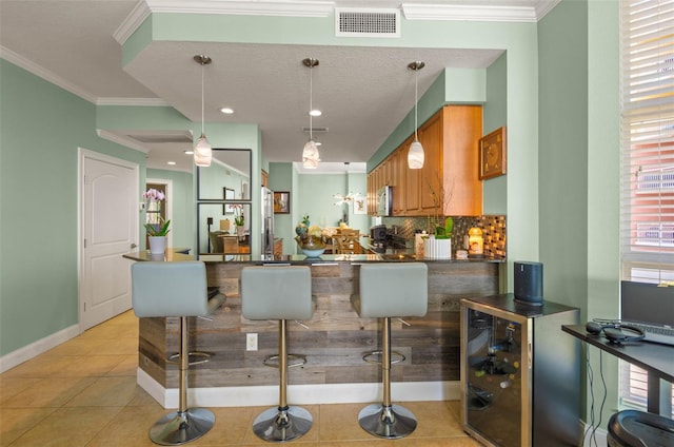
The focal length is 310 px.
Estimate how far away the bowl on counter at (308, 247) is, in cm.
244.3
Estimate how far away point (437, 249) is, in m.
2.41
